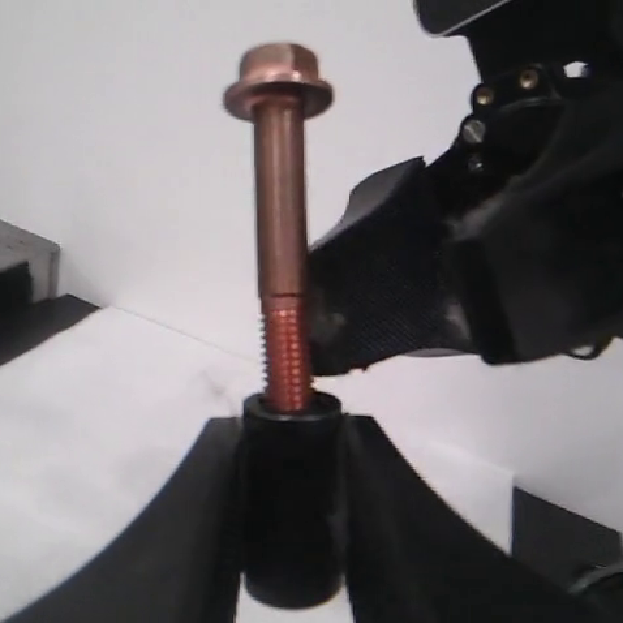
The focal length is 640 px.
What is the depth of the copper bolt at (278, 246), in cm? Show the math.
Actual size ≈ 6.1 cm
Endpoints: (278, 43), (278, 411)
Size in the image = 411 - 43 = 368 px
Distance = focal length × actual size / size in the image = 640 × 6.1 / 368 = 10.6 cm
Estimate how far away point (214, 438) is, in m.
0.105
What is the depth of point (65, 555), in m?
0.552
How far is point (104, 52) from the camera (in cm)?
80.3
